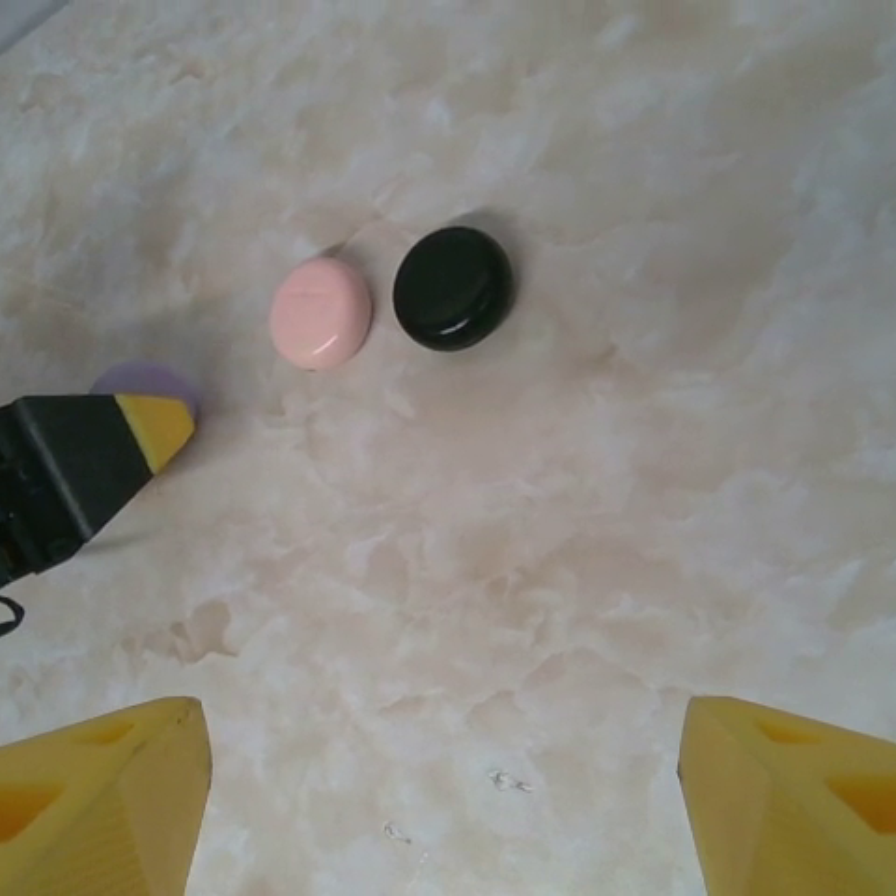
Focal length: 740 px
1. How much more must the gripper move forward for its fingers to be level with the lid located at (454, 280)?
8in
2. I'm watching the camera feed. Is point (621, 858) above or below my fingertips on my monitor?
below
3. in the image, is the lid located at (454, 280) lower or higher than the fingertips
higher
